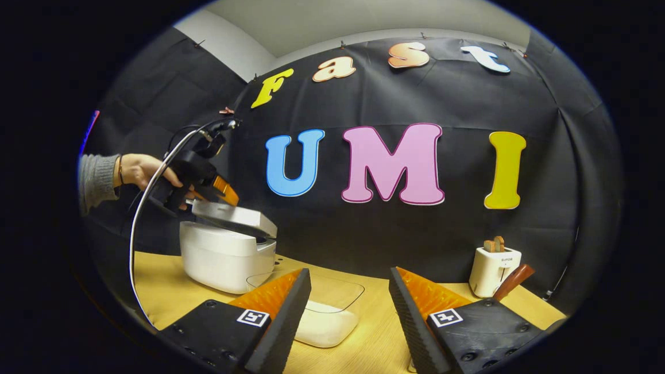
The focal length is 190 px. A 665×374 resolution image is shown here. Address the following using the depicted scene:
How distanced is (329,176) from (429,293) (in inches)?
24.31

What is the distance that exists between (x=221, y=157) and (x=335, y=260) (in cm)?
95.8

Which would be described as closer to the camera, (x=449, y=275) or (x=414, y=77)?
(x=449, y=275)

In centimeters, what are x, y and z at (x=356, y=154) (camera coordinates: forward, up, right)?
(64.3, 13.0, 8.6)

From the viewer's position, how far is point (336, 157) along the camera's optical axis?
2.232 ft

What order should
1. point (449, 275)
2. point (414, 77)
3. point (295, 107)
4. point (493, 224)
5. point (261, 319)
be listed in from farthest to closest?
1. point (295, 107)
2. point (414, 77)
3. point (449, 275)
4. point (493, 224)
5. point (261, 319)

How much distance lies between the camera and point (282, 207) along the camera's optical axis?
781 millimetres

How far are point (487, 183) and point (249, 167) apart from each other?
1034 mm

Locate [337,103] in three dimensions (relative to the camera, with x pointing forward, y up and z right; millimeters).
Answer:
(715, 406, 17)

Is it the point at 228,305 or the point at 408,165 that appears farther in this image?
the point at 408,165

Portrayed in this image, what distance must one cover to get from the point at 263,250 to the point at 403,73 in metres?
0.910

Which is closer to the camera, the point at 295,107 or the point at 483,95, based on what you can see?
the point at 483,95

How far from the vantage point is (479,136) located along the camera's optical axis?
17.86 inches

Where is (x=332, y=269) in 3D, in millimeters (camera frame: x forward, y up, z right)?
(703, -389, -7)

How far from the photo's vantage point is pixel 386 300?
420 millimetres

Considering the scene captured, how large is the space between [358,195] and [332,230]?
0.190m

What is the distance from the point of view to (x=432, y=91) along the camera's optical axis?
0.549 metres

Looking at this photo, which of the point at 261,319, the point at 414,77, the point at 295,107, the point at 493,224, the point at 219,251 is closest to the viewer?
the point at 261,319

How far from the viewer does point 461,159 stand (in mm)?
487

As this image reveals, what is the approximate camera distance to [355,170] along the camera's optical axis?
644mm

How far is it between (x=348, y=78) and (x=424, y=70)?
0.349 meters

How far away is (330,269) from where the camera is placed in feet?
2.302

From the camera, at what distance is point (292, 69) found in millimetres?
906
